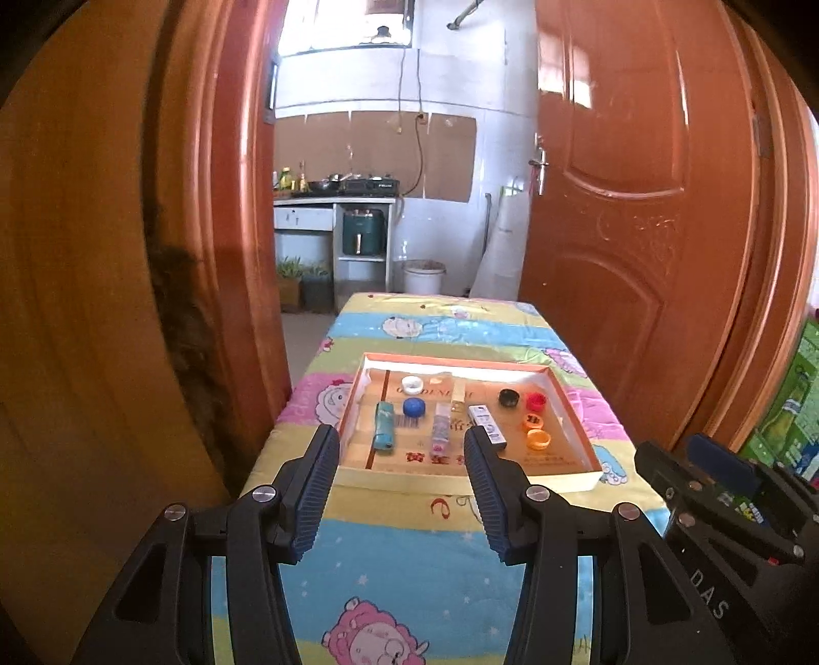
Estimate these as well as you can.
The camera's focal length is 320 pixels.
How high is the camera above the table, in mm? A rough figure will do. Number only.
277
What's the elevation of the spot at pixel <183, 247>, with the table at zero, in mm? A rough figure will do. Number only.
240
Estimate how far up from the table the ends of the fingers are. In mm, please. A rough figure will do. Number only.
183
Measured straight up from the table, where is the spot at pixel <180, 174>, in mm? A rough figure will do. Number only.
308
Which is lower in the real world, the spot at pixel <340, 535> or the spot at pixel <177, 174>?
spot at pixel <340, 535>
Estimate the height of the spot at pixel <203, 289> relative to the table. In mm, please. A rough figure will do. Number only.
199
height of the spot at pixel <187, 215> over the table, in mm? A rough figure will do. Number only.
268
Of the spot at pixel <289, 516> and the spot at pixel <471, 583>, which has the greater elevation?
spot at pixel <289, 516>
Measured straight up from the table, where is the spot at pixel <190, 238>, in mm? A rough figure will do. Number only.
247
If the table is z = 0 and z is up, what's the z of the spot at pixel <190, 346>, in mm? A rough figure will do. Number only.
165
